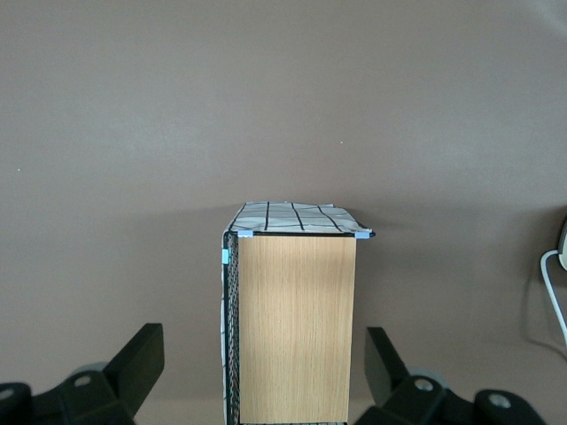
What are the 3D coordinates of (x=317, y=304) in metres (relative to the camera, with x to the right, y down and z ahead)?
(0.034, 0.095, 0.373)

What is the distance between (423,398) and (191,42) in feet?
1.823

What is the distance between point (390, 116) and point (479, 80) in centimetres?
14.9

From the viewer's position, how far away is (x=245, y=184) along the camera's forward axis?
1.786 ft

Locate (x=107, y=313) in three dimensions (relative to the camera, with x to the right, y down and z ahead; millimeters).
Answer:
(-293, 159, 561)

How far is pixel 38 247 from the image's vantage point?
1.797ft

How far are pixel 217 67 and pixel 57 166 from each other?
0.294 meters

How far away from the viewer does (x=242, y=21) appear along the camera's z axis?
51.2cm

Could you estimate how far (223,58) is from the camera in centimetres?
51.8

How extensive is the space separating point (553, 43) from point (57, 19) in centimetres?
74.9

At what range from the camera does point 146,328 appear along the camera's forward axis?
0.138 meters

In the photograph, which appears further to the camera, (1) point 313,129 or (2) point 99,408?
(1) point 313,129

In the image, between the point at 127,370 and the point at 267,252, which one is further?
the point at 267,252

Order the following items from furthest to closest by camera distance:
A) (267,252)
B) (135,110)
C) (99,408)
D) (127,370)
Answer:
(135,110), (267,252), (127,370), (99,408)

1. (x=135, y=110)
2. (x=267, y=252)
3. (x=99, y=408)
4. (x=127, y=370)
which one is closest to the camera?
(x=99, y=408)

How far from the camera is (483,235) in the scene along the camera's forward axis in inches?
22.13

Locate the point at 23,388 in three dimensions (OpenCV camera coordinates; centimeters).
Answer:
(-7.1, 4.6, 9.3)

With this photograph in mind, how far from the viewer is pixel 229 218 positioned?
561 mm

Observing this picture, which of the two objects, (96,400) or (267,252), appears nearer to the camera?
(96,400)

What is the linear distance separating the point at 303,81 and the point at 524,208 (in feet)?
1.358

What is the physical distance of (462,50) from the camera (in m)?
0.523

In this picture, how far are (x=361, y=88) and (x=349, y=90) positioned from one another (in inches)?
0.72

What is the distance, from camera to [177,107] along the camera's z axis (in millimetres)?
525
